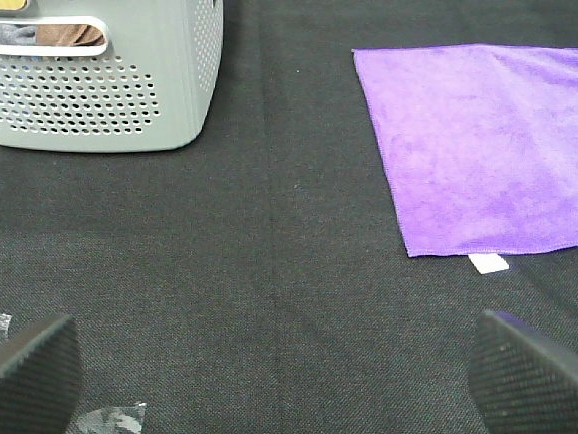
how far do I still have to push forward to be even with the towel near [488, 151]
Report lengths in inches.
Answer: ~13.2 inches
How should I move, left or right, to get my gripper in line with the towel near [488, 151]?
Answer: Right
